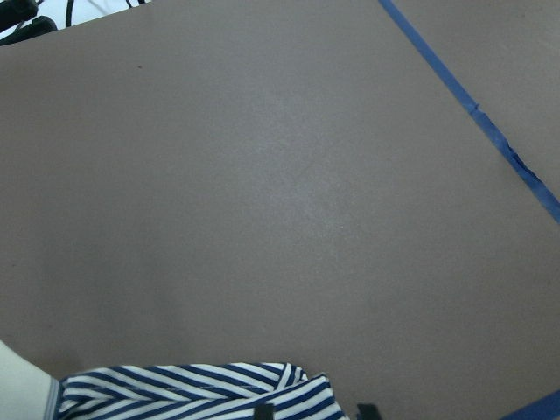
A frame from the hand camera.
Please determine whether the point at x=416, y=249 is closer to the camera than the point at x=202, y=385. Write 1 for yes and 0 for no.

0

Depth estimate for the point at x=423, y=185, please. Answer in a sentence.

The camera sees the point at x=423, y=185 at a depth of 0.263 m.

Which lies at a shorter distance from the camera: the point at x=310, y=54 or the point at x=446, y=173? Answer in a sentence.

Between the point at x=310, y=54 and the point at x=446, y=173, the one more in the foreground is the point at x=446, y=173.

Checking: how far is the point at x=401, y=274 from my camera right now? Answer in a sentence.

Relative to the camera, the point at x=401, y=274 sits at a depth of 0.236 m.

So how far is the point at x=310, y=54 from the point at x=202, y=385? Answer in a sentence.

The point at x=310, y=54 and the point at x=202, y=385 are 0.253 m apart.

